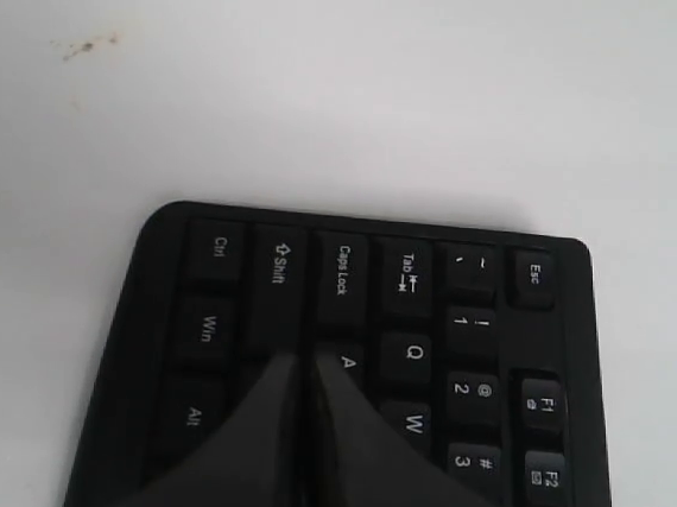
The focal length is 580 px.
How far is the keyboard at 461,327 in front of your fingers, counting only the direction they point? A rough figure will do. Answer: Around 2 inches
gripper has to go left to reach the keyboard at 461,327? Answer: No
